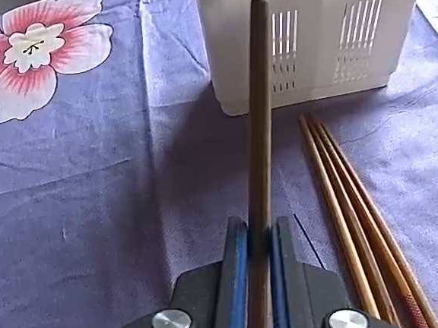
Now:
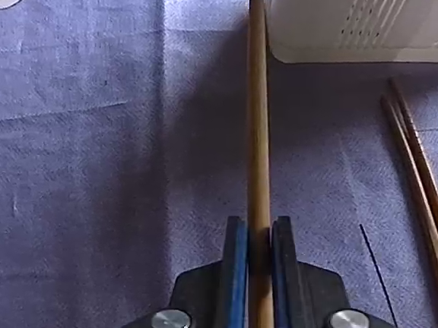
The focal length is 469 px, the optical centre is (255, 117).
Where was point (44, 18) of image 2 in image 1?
[68, 112]
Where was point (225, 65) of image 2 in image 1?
[193, 123]
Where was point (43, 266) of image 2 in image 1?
[86, 269]
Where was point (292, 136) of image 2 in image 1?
[241, 163]
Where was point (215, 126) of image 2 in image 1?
[190, 165]
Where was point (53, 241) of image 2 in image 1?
[92, 252]
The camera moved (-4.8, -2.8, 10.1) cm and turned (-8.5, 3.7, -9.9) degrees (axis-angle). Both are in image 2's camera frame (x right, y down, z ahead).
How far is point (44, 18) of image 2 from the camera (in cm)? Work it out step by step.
Same point in image 1: (68, 112)
Lens distortion: too large to triangulate
Depth by eye ≈ 23.5 cm
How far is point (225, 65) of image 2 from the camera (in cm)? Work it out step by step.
Same point in image 1: (193, 123)
Lens distortion: small
Without the rotation = (193, 123) rotated by (8.5, -3.7, 9.9) degrees = (167, 39)
Parallax in x = 167 − 225 = -58 px
Pixels from centre = 167 − 255 = -88 px
Depth = (focal length × move right − pixels from centre × move ahead) / parallax = (469 × (-4.8) − (-88) × 10.1) / (-58) = (-2251.2 − (-888.8)) / (-58) = -1362.4 / (-58) = 23.5 cm
